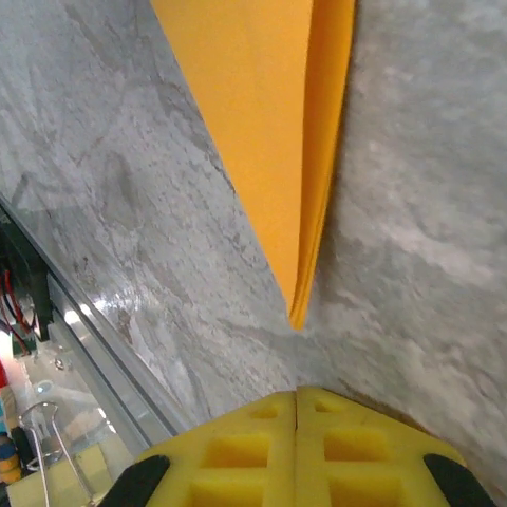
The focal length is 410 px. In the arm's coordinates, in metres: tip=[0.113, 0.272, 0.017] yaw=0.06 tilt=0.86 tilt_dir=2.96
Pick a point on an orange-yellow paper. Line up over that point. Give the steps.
Orange-yellow paper: pixel (263, 62)
Spot straight below the gripper: (311, 401)
Gap right in the picture ≈ -0.007 m
Gap up in the picture ≈ 0.074 m
Picture right, in the arm's axes = (cos(yaw), sin(yaw)) = (cos(0.06), sin(0.06)) = (0.998, 0.060)
Picture up, in the arm's axes = (-sin(yaw), cos(yaw)) = (-0.060, 0.998)
Move = gap right × picture right + gap up × picture up = -0.007 × (0.998, 0.060) + 0.074 × (-0.060, 0.998) = (-0.011, 0.073) m
Target = tip + move = (0.113, 0.272) + (-0.011, 0.073) = (0.102, 0.345) m
Distance to move = √((-0.011)² + 0.073²) = 0.074 m
Lined up before moving (within 0.02 m)? 0.074 ≥ 0.02, so no
